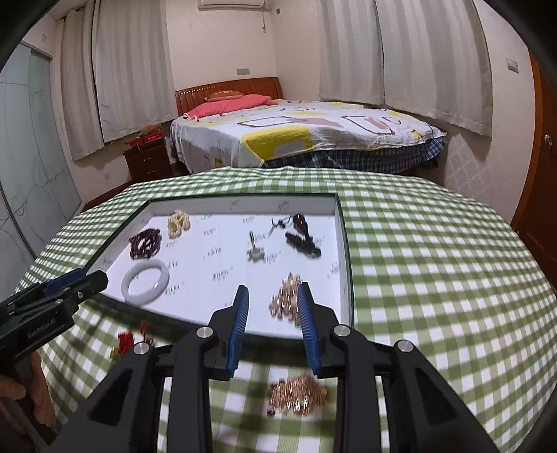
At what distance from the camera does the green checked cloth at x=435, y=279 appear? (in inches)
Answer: Approximately 7.4 in
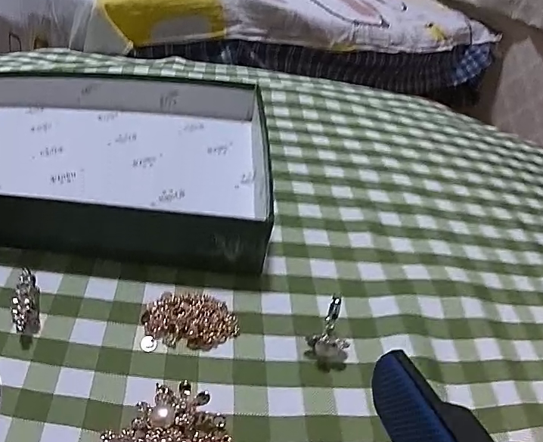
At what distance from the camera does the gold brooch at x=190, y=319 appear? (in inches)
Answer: Approximately 8.0 in
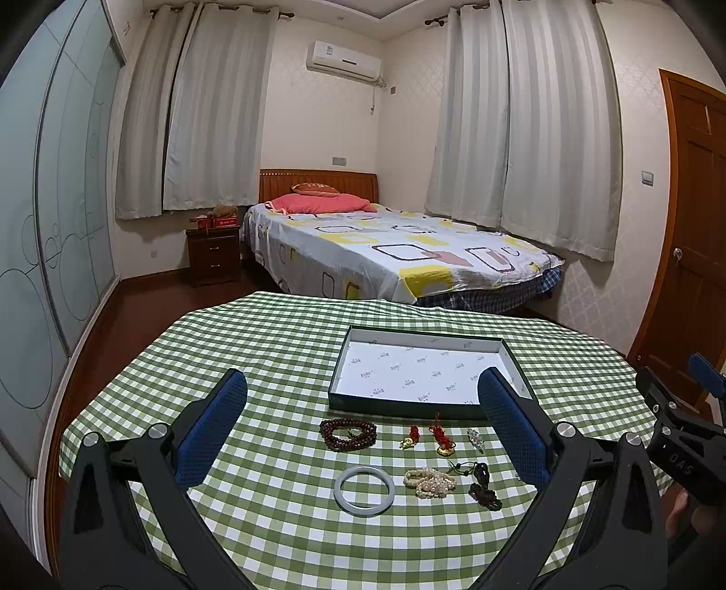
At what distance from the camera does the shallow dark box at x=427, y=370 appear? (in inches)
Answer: Approximately 19.4 in
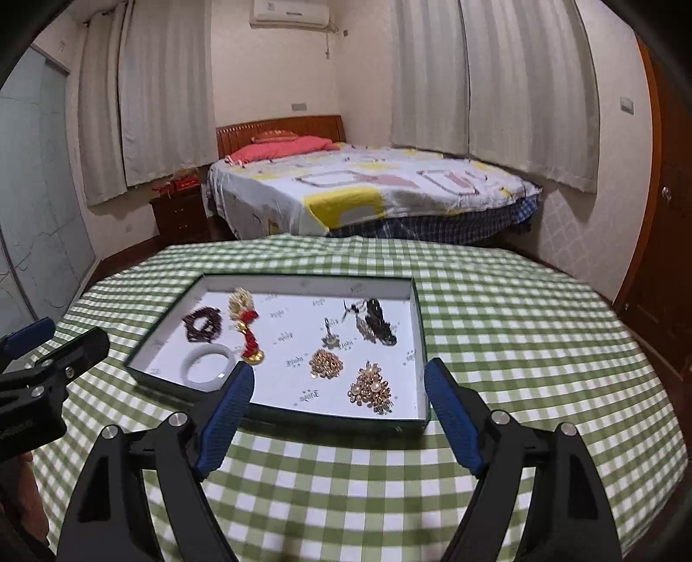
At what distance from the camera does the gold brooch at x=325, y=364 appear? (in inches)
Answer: Approximately 10.8 in
